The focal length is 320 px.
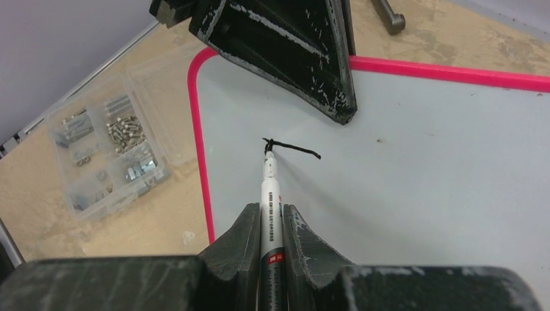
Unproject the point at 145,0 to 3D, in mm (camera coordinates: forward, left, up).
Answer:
(601, 246, 293)

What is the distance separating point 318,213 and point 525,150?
116 millimetres

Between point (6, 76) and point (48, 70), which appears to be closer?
point (6, 76)

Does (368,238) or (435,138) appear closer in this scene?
(435,138)

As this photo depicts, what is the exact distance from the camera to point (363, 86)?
0.515 ft

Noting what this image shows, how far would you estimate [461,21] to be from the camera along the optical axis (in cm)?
47.4

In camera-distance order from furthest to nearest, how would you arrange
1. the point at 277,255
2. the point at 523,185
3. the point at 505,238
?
the point at 505,238 > the point at 523,185 > the point at 277,255

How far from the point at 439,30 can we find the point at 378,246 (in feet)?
1.336

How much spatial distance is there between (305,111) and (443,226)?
0.106 meters

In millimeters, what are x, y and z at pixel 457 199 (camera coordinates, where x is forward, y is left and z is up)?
(174, -100, -25)

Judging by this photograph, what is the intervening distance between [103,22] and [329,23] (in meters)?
0.576

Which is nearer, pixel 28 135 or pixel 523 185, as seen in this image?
pixel 523 185

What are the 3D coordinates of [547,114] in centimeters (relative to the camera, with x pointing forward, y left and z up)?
(13.7, -11.9, 1.8)

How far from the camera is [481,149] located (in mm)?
154

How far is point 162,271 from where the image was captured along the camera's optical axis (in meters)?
0.033

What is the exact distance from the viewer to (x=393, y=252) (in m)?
0.202

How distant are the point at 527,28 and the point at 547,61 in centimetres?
6.9

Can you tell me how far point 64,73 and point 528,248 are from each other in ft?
2.253

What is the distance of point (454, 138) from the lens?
15.5cm

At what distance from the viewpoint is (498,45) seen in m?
0.446

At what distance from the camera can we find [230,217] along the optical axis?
0.228m

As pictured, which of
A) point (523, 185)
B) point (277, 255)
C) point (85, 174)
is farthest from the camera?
point (85, 174)

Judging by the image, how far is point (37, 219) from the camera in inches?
17.92
